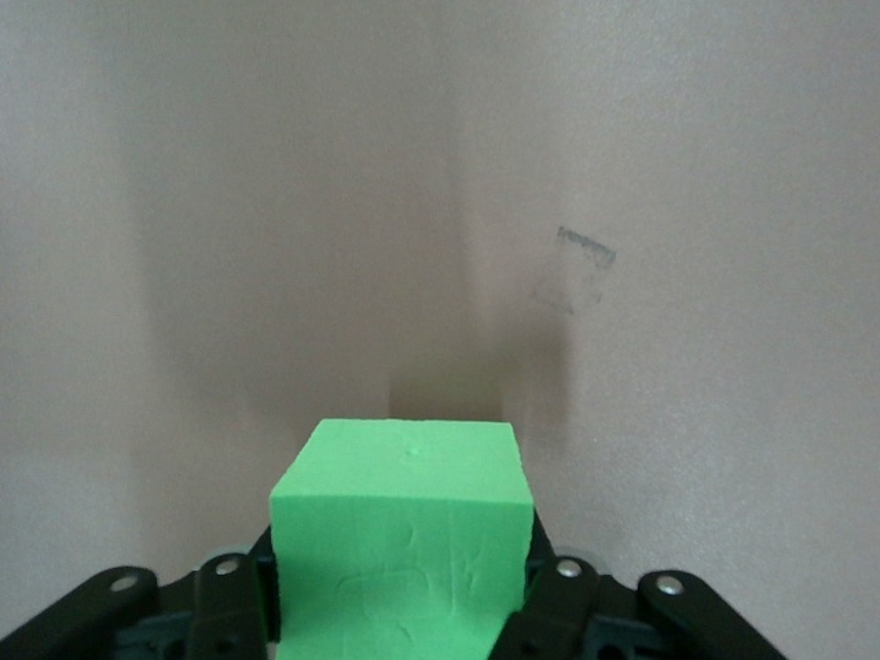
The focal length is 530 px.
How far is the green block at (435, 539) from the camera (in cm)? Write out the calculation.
True size ≈ 5.7 cm
Endpoints: (272, 539), (530, 539)
Size in pixels = 530 - 272 = 258 px
Depth = focal length * true size / size in pixels = 530 * 5.7 / 258 = 11.7 cm
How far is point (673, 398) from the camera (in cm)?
17.1
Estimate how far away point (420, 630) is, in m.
0.122
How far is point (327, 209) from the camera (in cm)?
17.9
